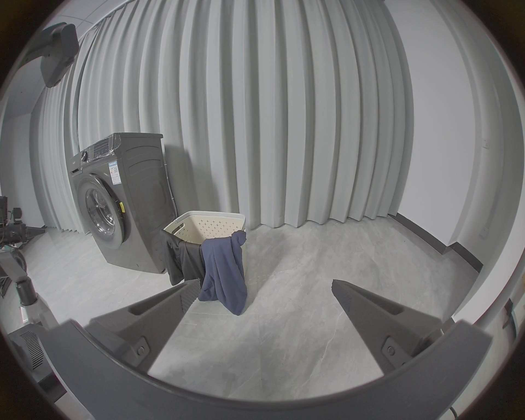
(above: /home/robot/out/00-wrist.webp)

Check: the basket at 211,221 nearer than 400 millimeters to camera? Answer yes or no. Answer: No.
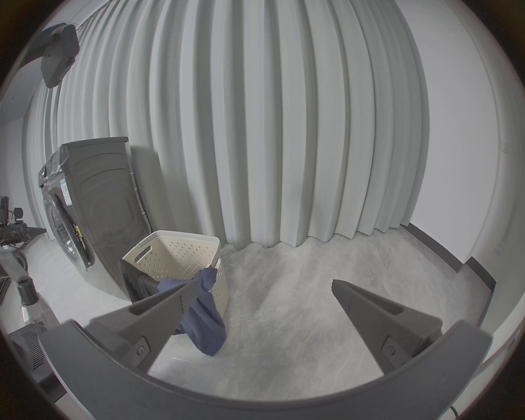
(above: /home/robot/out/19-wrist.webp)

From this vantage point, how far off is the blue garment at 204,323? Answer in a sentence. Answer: It's 337 millimeters away.
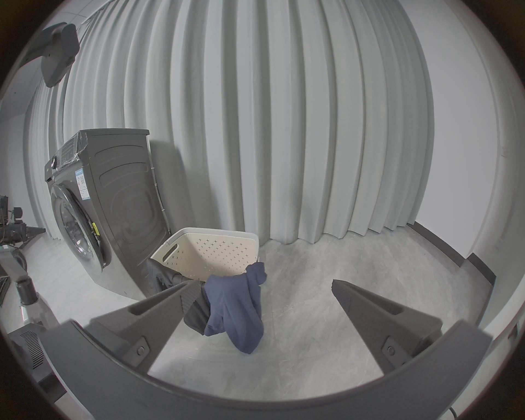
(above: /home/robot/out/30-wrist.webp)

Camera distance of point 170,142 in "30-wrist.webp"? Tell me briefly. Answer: Maybe 729 millimeters.
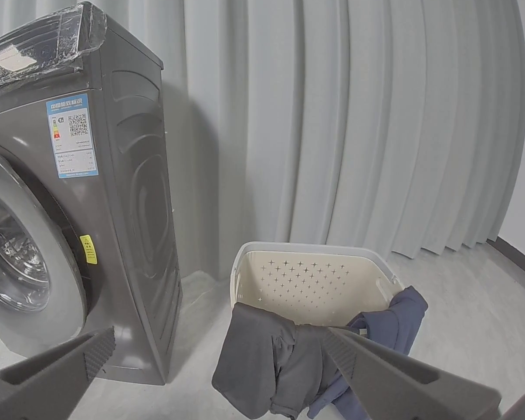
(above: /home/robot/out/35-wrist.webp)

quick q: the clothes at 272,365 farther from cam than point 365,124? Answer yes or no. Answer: No.
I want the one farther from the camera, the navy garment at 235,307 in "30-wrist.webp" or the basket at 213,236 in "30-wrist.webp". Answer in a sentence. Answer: It's the basket.
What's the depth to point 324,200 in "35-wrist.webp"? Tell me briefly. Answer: 892 millimeters from the camera.
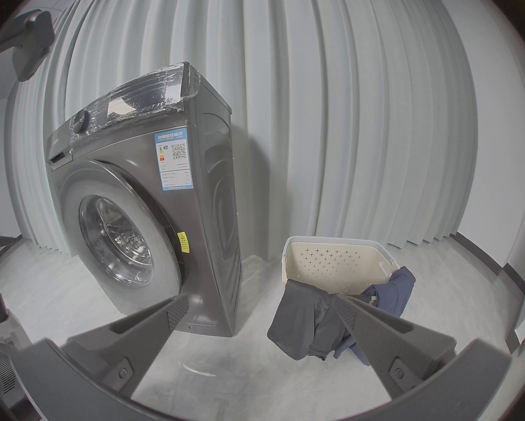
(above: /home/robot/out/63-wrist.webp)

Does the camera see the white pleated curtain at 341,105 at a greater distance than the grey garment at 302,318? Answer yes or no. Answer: Yes.
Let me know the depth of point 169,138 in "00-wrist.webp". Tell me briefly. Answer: Somewhere near 861 millimeters.
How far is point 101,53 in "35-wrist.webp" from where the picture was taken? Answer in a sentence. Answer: The depth is 214 millimeters.
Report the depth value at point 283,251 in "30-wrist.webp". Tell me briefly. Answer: 970 millimeters or so.
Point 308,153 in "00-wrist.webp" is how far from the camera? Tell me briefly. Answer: Roughly 989 millimeters.
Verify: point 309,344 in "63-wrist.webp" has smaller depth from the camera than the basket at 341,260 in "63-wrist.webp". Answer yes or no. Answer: Yes.
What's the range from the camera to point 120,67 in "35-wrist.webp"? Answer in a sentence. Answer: I'd say 279 millimeters.
